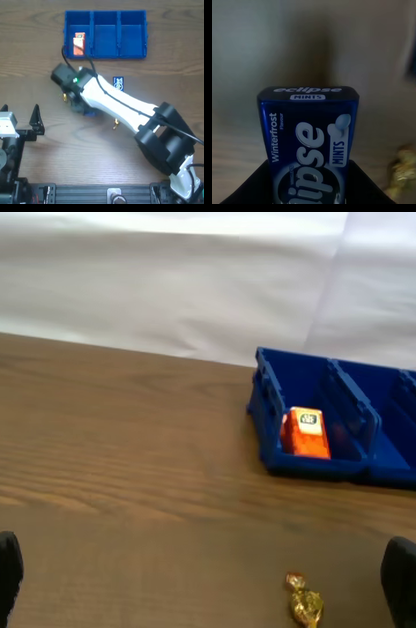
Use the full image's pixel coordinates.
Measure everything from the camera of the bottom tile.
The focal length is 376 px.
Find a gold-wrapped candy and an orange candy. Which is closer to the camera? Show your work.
Gold-wrapped candy: at (304, 600), depth: about 26.2 cm
Orange candy: at (307, 432), depth: about 39.1 cm
Depths: 26.2 < 39.1
Closer to the camera: gold-wrapped candy
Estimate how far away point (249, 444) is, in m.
0.436
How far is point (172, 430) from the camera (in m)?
0.439
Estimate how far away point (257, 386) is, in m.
0.464
